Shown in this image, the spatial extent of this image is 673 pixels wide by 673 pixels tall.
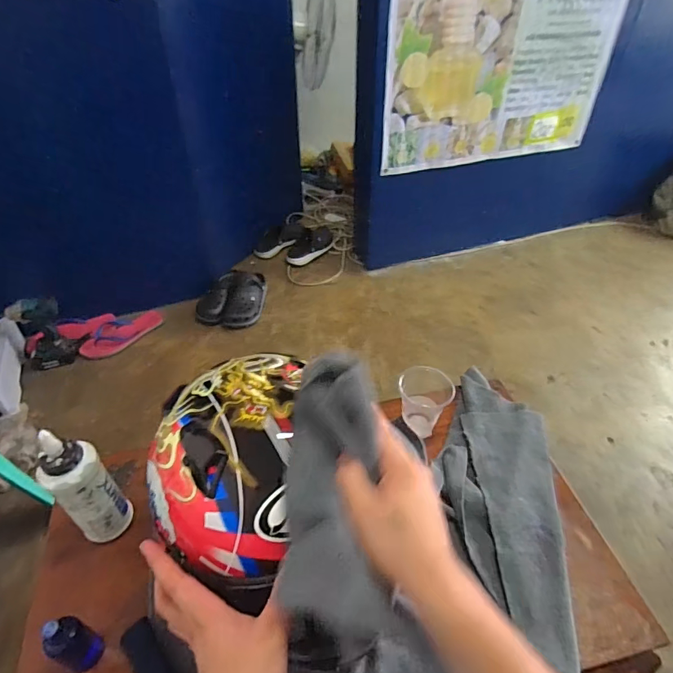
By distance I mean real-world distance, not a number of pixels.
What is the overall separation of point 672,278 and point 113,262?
2.096 meters

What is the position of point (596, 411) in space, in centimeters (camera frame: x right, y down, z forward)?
(77.2, 22.4, 133.0)

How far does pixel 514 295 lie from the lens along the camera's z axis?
1.703 metres

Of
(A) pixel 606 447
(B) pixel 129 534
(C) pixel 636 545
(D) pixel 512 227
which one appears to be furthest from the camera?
(D) pixel 512 227

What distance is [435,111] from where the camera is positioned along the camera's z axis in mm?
1494

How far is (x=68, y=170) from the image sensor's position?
1.469m

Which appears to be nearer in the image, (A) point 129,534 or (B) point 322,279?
(A) point 129,534

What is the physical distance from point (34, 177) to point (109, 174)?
0.716 feet

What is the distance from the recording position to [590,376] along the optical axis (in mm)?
1383

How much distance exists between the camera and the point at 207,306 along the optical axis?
158.5cm

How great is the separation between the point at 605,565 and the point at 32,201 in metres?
1.758

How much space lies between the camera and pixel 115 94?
137.5 centimetres

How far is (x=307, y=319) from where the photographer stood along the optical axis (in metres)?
1.563

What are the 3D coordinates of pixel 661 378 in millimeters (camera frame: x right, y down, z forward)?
(1005, 130, 1385)

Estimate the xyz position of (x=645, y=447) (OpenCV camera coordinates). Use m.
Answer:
(0.847, 0.306, 1.229)

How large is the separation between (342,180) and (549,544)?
1964 mm

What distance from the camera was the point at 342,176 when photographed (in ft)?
7.290

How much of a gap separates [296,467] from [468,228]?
169.4 cm

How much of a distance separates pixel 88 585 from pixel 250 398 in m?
0.358

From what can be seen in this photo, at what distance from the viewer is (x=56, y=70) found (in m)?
1.280

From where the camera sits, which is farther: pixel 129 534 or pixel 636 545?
pixel 636 545

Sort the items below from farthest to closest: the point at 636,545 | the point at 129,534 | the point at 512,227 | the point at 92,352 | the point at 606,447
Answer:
the point at 512,227 > the point at 92,352 > the point at 606,447 > the point at 636,545 > the point at 129,534

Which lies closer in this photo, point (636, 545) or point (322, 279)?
point (636, 545)
